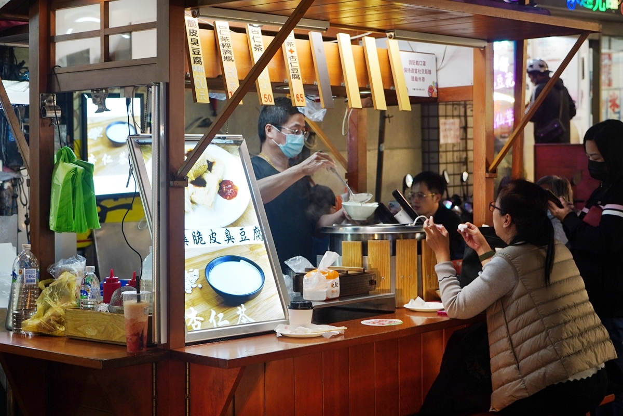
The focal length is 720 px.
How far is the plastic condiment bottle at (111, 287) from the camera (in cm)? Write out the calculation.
Edge pixels: (117, 276), (103, 302)
True size ~ 14.1 cm
Size in pixels = sqrt((117 - 103)**2 + (302 - 276)**2) = 30 px
Depth = focal length * true size / size in pixels = 720 * 14.1 / 30 = 338.4 cm
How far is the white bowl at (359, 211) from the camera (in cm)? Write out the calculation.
Edge pixels: (341, 203), (378, 206)
True size ~ 22.0 cm
Size in pixels = sqrt((378 - 341)**2 + (206 - 203)**2) = 37 px
Depth = focal length * true size / size in pixels = 720 * 22.0 / 37 = 428.1 cm
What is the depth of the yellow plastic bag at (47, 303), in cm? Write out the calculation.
Edge pixels: (67, 271), (40, 333)
True size ~ 32.0 cm
Size in pixels = sqrt((67 - 40)**2 + (333 - 271)**2) = 68 px
Depth = focal length * true size / size in pixels = 720 * 32.0 / 68 = 338.8 cm
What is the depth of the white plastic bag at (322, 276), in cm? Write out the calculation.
Edge pixels: (326, 251), (326, 299)
True size ~ 24.4 cm
Size in pixels = 299 - 251 = 48 px
Depth = focal length * true size / size in pixels = 720 * 24.4 / 48 = 366.0 cm
